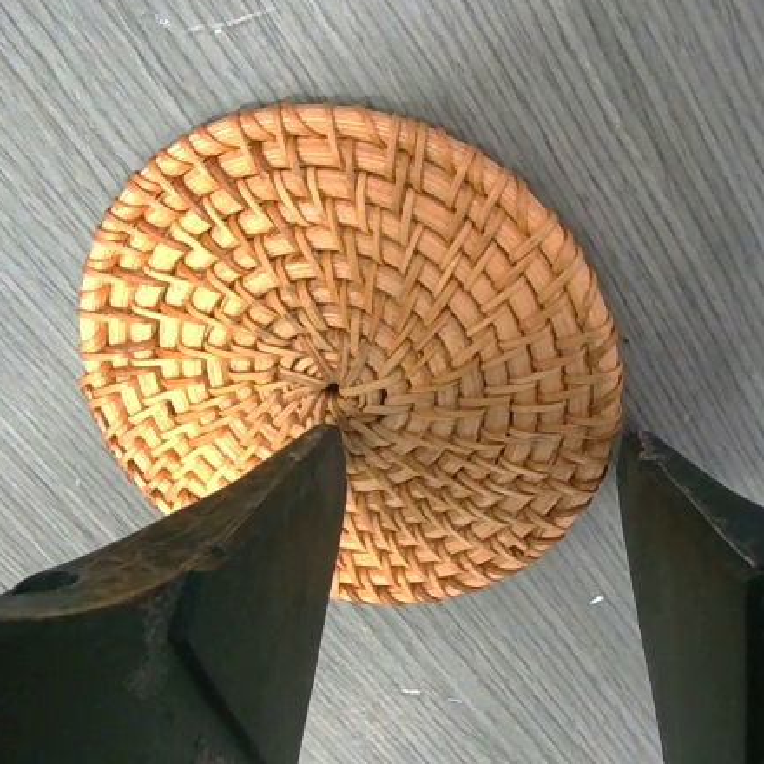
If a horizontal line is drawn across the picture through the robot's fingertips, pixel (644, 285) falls above it.
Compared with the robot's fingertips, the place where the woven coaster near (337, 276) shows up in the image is higher.
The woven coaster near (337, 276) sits 1.7 in from the gripper's fingertips.
